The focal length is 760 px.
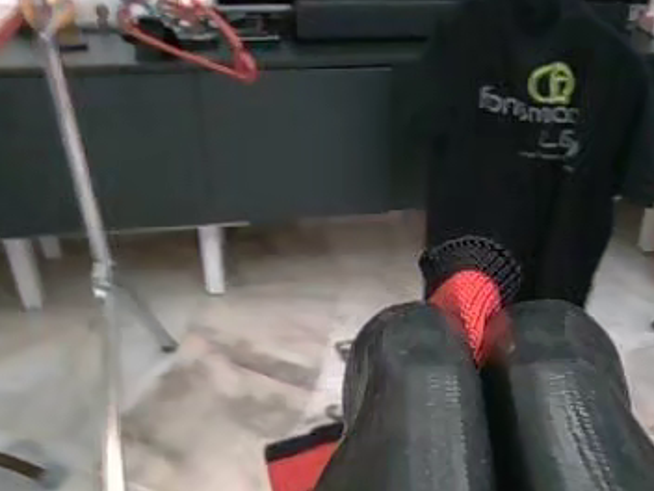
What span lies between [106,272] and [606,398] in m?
1.171

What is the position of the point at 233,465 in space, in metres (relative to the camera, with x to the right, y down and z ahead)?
(-0.150, 0.359, 1.230)

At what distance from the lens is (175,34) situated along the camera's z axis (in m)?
1.438

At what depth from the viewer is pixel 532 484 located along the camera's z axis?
0.062 m

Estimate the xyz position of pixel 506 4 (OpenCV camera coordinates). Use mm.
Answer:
(257, -344, 1063)

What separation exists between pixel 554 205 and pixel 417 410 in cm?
110.6

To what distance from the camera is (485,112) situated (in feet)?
3.758

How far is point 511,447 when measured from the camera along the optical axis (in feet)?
0.223

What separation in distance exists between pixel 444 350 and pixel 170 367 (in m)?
1.450

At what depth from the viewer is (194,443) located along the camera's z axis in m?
1.280

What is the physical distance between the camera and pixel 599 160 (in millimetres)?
1044

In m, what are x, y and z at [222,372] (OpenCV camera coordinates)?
(-0.196, 0.243, 1.453)

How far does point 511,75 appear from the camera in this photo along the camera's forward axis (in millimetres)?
1088

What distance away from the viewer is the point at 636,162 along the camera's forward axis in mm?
1012

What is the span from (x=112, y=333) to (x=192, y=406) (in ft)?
0.865

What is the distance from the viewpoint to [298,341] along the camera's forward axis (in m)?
1.541

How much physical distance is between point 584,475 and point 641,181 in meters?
1.048

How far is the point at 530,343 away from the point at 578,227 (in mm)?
1079
